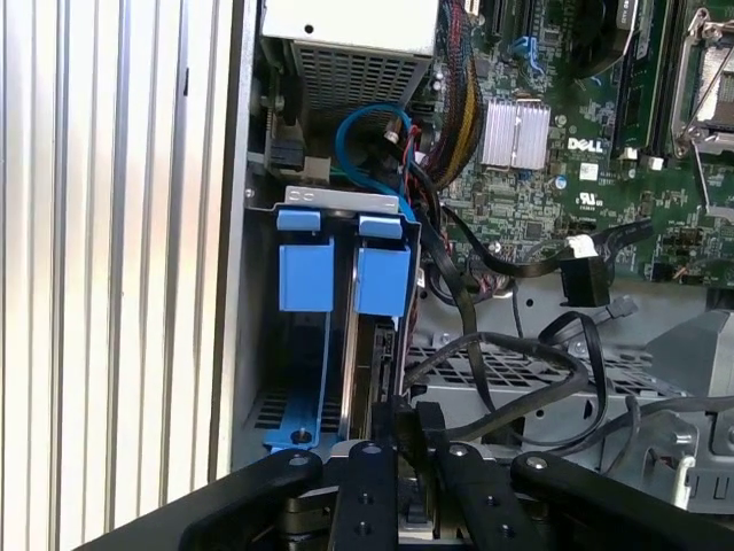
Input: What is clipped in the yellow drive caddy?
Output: The caddy isn't yellow; its plastic parts are blue, and I can't tell for sure what is clipped in it.
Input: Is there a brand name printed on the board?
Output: Yes, the board has DELL printed on it.
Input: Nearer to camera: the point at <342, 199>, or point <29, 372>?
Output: point at <342, 199>
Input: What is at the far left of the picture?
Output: It is a ridged, light-coloured metal-looking surface.
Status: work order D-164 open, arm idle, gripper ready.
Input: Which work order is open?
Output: Work order D-164 is open.
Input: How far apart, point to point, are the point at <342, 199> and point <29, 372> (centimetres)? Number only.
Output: 29.8
